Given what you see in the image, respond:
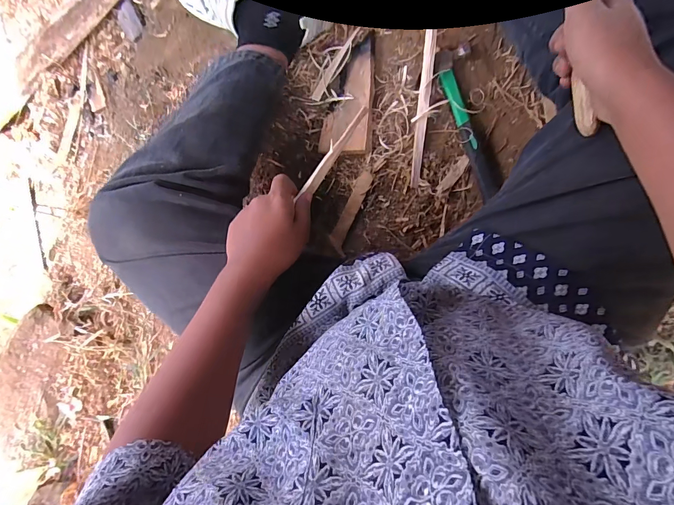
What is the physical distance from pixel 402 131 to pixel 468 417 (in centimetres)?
50.8

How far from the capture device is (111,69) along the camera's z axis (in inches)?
38.71

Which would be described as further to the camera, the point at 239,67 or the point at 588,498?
the point at 239,67

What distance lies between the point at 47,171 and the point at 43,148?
0.073 meters

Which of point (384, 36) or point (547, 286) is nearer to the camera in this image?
point (547, 286)

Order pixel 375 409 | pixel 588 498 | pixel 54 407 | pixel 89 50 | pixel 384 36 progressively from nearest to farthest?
pixel 588 498 → pixel 375 409 → pixel 384 36 → pixel 54 407 → pixel 89 50

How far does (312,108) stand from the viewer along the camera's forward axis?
67.4 centimetres

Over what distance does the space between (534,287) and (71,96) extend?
1.302 meters

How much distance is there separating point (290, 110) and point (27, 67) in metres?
0.961

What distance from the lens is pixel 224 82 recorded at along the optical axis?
1.803 feet

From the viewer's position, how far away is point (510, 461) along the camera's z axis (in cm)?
16.8

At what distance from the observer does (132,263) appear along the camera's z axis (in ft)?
1.463

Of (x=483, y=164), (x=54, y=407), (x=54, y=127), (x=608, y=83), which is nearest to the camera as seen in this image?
(x=608, y=83)

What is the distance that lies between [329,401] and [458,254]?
0.218m

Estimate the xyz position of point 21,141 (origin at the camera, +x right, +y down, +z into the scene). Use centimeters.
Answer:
(-102.7, -36.3, 121.1)

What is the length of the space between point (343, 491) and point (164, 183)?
0.412 meters

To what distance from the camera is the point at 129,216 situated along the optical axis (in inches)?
17.74

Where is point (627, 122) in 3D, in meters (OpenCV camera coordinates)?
(0.232, -0.104, 0.297)

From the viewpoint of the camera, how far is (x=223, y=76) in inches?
21.91

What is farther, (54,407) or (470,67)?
(54,407)

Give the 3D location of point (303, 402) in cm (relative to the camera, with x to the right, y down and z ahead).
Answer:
(-2.4, 10.7, 26.5)

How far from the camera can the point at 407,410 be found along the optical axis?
21.7 centimetres

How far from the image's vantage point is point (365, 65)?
2.062 ft
